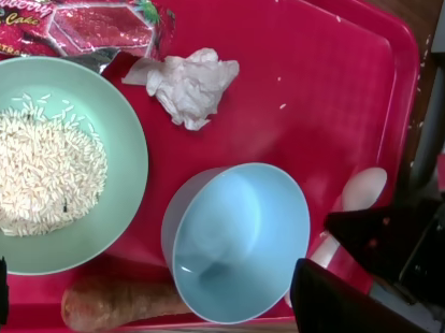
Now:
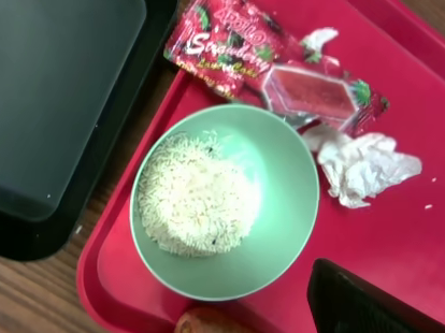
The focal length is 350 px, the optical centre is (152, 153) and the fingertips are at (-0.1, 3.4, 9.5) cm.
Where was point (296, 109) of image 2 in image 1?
[90, 46]
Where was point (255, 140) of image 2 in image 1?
[71, 91]
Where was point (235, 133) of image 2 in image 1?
[52, 91]
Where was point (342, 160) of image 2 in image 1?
[171, 85]
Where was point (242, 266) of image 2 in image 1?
[106, 221]
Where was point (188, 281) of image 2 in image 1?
[54, 257]
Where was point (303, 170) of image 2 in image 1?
[120, 107]
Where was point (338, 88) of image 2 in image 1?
[125, 13]
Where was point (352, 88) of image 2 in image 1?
[137, 9]
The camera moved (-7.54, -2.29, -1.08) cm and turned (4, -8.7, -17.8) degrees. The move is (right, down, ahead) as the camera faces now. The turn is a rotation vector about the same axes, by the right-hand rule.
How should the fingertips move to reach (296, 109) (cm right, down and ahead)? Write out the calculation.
Match in image 1: (90, 46)
Lens distortion: small
Without the rotation = (90, 46) rotated by (-4, 8.7, 17.8) degrees = (174, 67)
Disparity in x = 174 - 296 = -122 px
Pixels from centre = 174 - 152 = 22 px
Depth = (focal length × move right - pixels from centre × move ahead) / disparity = (350 × (-7.54) - 22 × (-1.08)) / (-122) = (-2639 - (-23.76)) / (-122) = -2615.24 / (-122) = 21.4 cm
Right of the camera = (x - centre x) × depth / focal length = (296 - 152) × 21.4 / 350 = 8.8 cm
Down from the camera = (y - centre y) × depth / focal length = (109 - 153) × 21.4 / 350 = -2.7 cm
From the fingertips = (right, down, depth) - fingertips = (8.8, -2.7, 21.4) - (-0.1, 3.4, 9.5) = (8.9, -6.1, 11.9) cm
Between the fingers? no
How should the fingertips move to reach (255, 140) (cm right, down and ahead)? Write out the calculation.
Match in image 1: (71, 91)
Lens distortion: small
Without the rotation = (71, 91) rotated by (-4, 8.7, 17.8) degrees = (144, 104)
Disparity in x = 144 - 255 = -111 px
Pixels from centre = 144 - 152 = -8 px
Depth = (focal length × move right - pixels from centre × move ahead) / disparity = (350 × (-7.54) - (-8) × (-1.08)) / (-111) = (-2639 - 8.64) / (-111) = -2647.64 / (-111) = 23.9 cm
Right of the camera = (x - centre x) × depth / focal length = (255 - 152) × 23.9 / 350 = 7.0 cm
Down from the camera = (y - centre y) × depth / focal length = (140 - 153) × 23.9 / 350 = -0.9 cm
From the fingertips = (right, down, depth) - fingertips = (7.0, -0.9, 23.9) - (-0.1, 3.4, 9.5) = (7.1, -4.3, 14.4) cm
Between the fingers? no
